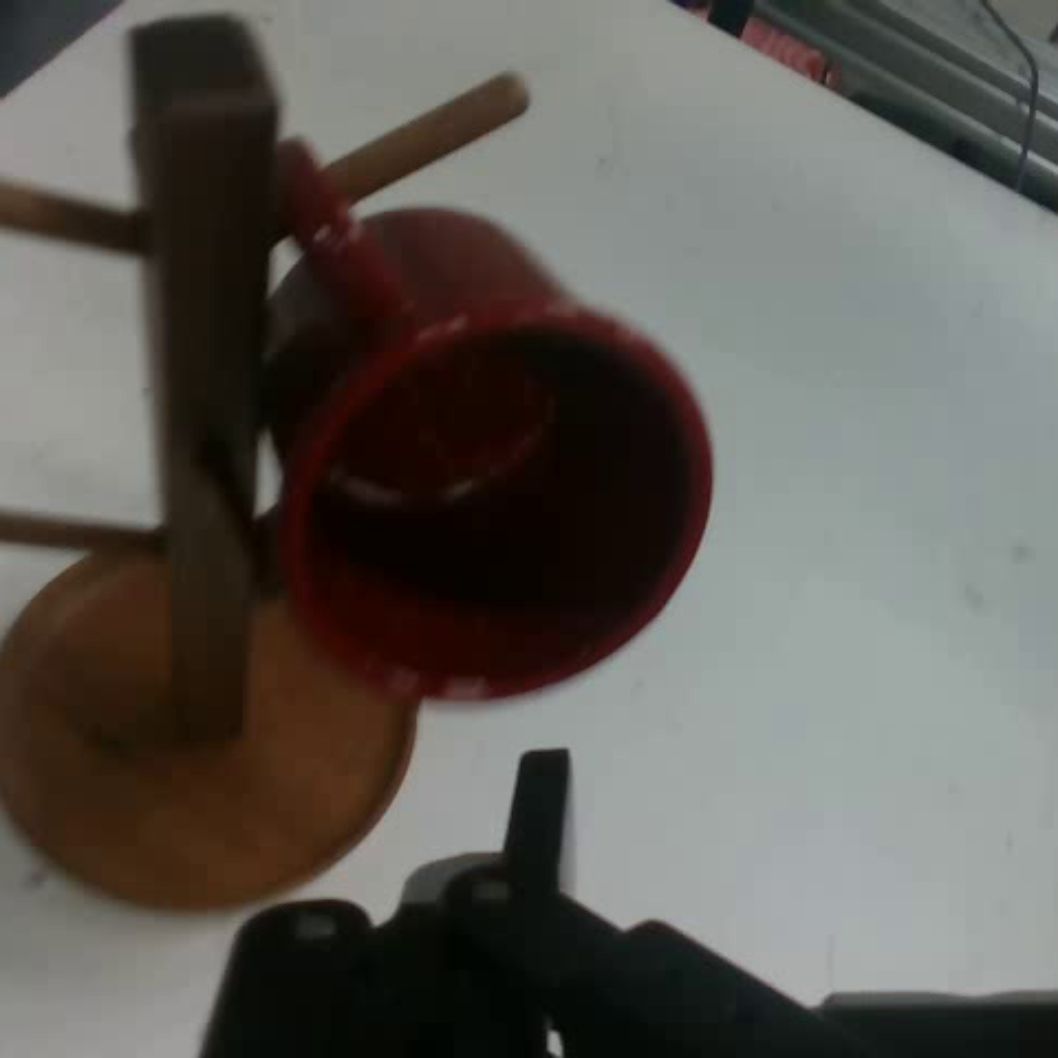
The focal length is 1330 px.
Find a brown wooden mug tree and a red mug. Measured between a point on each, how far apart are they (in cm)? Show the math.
Brown wooden mug tree: at (177, 750), depth ≈ 48.5 cm
Red mug: at (492, 446), depth ≈ 38.3 cm
Difference in the image plane ≈ 16.4 cm
Depth difference = 48.5 - 38.3 = 10.2 cm
Total distance = √(difference in the image plane² + depth difference²) = √(16.4² + 10.2²) = 19.3 cm
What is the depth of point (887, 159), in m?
0.765
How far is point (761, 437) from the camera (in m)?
0.642
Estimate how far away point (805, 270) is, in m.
0.706
